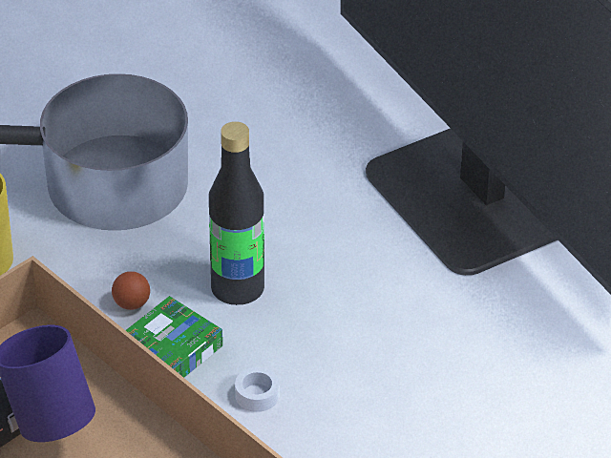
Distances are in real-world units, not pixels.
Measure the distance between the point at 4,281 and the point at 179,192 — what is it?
272mm

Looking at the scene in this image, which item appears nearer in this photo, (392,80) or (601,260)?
(601,260)

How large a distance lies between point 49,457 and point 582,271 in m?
0.646

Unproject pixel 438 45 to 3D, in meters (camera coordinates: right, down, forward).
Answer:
(0.151, -0.208, 2.652)

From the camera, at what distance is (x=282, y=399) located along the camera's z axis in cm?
250.3

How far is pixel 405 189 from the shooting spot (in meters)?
2.731

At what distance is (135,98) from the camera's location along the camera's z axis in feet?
9.072

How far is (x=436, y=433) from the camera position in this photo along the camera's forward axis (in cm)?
246.9

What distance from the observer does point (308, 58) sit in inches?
114.94

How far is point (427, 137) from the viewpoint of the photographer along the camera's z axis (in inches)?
110.12

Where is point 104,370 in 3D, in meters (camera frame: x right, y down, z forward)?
(-0.217, 0.153, 2.527)

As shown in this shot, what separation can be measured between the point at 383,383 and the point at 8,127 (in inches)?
20.80

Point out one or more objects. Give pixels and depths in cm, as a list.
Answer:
- pot (112,139): 279.9 cm

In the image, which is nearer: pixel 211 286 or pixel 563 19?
pixel 563 19

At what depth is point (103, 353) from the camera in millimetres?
2528

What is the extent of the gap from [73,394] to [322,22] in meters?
0.791

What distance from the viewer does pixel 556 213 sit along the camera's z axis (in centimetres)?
254.8

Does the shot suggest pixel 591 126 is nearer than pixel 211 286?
Yes
